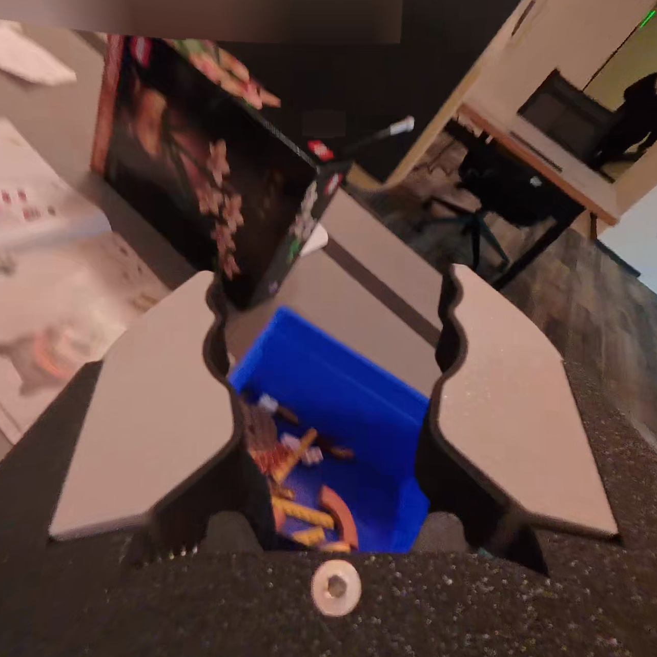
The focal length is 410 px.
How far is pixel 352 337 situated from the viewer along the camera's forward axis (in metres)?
0.517

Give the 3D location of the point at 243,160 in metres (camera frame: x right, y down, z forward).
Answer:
(-0.076, -0.153, 0.362)

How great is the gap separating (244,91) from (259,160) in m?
0.066

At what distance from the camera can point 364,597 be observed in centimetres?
5.1

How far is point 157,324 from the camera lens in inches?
3.95

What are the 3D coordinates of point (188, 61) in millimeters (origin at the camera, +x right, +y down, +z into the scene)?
(-121, -235, 347)

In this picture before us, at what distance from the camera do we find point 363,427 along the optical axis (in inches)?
15.07

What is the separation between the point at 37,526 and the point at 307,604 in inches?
1.61

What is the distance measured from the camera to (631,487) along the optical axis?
65 mm

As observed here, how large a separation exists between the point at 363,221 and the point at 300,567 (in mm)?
707

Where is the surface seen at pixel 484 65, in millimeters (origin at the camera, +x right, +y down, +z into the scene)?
(148, -252, 372)

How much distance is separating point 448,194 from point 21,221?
2960 mm

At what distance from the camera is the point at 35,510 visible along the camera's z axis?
0.211 ft

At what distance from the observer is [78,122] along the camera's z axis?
1.719 feet

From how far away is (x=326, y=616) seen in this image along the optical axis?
0.164ft

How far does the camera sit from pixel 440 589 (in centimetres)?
5.1
